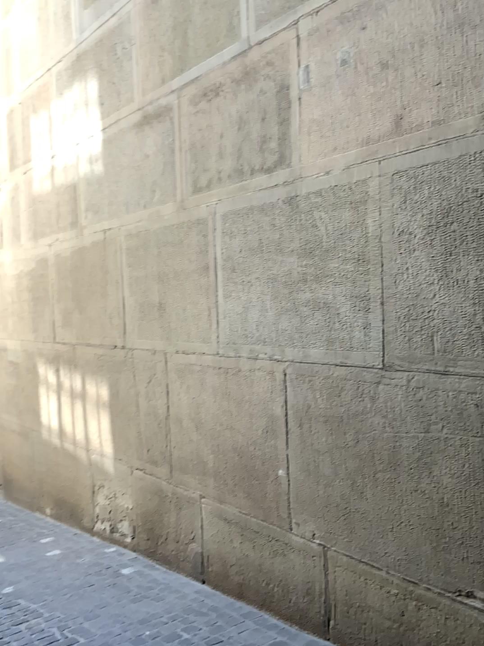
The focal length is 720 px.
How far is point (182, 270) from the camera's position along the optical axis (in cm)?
458

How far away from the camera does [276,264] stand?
3727 mm

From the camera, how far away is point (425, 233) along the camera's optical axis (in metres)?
2.89

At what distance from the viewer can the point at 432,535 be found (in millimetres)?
2921

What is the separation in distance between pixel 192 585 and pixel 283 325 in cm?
191

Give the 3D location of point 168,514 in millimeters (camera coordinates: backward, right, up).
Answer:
(-4919, -503, -1309)

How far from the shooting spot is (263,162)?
380 cm

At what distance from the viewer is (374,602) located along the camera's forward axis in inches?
127

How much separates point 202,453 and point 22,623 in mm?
1434

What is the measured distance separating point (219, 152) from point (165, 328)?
4.11 feet

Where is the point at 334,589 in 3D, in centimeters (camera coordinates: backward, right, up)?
(-346, 45, -129)

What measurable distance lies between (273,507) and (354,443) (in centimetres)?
79

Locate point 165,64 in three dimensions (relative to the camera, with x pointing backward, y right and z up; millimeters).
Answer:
(-4707, -494, 1660)

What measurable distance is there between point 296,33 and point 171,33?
1358 mm

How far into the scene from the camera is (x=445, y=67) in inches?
109

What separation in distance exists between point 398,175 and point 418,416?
100 centimetres

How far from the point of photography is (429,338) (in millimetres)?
2898

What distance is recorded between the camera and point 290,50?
11.8 feet
